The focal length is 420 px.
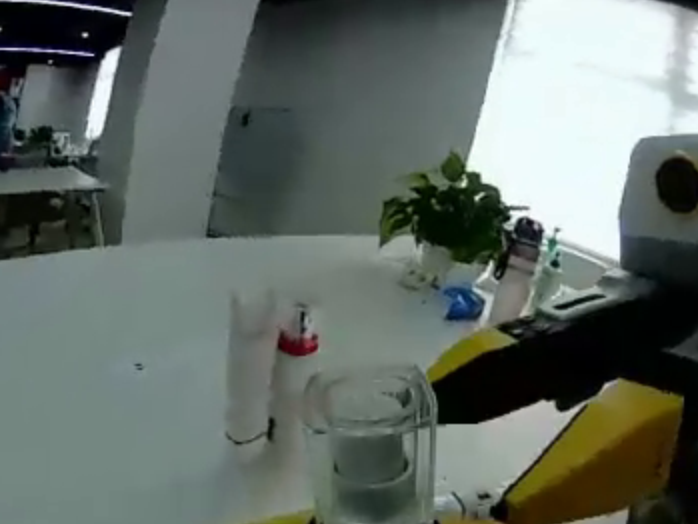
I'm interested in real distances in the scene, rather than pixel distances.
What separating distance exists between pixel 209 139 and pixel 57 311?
2437 millimetres

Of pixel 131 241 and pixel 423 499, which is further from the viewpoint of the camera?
pixel 131 241

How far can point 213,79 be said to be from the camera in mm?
2604

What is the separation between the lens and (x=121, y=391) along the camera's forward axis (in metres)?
0.433

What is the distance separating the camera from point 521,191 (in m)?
2.371

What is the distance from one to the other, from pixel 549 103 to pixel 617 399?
2.632m

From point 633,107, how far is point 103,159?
343.2 centimetres

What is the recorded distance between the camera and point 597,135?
2076 millimetres

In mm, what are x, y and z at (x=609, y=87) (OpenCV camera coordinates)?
(1491, -1094, 2004)

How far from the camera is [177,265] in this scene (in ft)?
3.011

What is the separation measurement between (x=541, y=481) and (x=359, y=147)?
3.025m

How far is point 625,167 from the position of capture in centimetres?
199.1

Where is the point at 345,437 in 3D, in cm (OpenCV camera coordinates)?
(-0.1, 3.6, 8.3)

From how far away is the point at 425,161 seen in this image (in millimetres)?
2701

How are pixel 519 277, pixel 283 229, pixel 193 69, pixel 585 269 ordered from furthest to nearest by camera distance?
pixel 283 229
pixel 193 69
pixel 585 269
pixel 519 277

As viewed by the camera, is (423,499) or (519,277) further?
(519,277)

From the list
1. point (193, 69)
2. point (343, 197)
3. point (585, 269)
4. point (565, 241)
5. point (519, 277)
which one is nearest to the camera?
point (519, 277)

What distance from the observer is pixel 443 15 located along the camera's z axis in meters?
2.554

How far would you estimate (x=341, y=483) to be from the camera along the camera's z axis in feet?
0.275

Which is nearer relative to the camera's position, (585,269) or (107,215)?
(585,269)

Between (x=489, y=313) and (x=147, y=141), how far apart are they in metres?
2.350

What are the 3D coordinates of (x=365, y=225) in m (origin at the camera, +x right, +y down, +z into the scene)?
(0.111, -0.261, 2.976)

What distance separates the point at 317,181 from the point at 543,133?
65.86 inches
